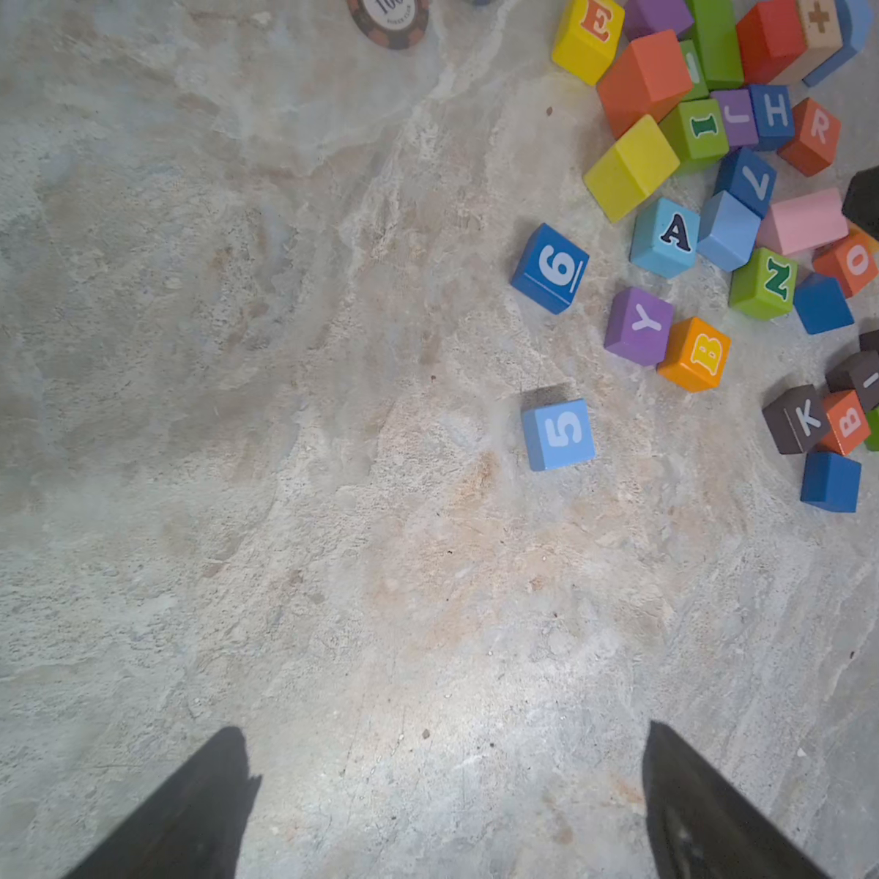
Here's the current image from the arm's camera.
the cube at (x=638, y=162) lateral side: right
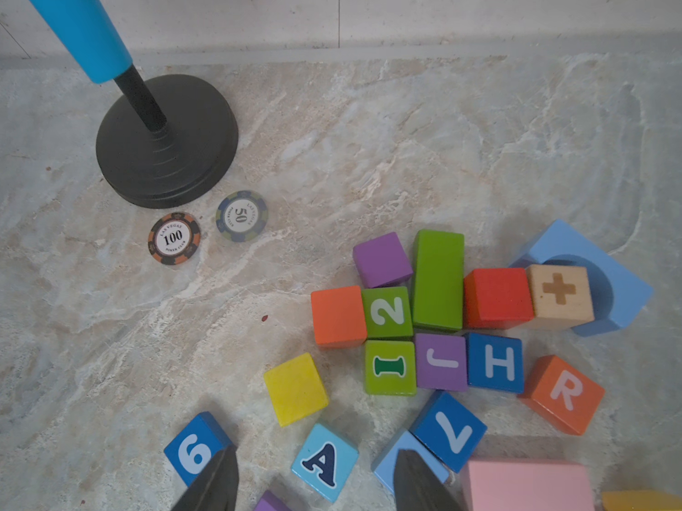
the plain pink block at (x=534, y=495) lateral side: right
